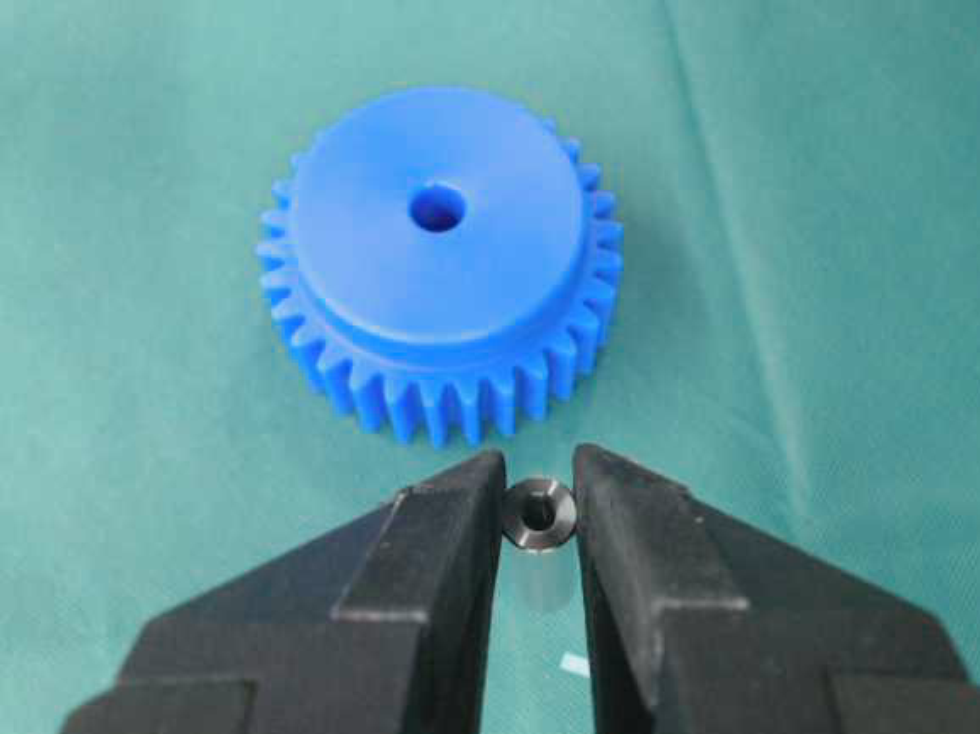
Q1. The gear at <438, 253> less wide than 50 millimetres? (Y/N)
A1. N

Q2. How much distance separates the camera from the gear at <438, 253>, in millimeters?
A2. 251 millimetres

